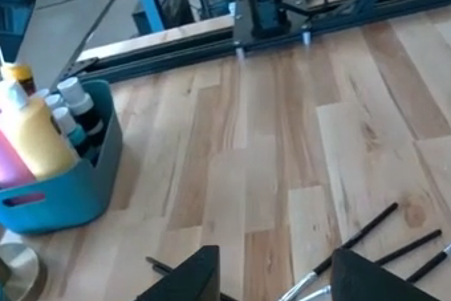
In photo terms, if a rope tied to the yellow paint bottle at (25,123) is pulled rightwards, does the yellow paint bottle at (25,123) move toward the centre or away from the centre?
toward the centre

Which vertical rule-of-thirds line is the blue bin at (57,203) farther from: left or right?
right

To set a sponge in the opposite half of the image from the yellow paint bottle at (25,123), should the robot put it in the left or right half?
right

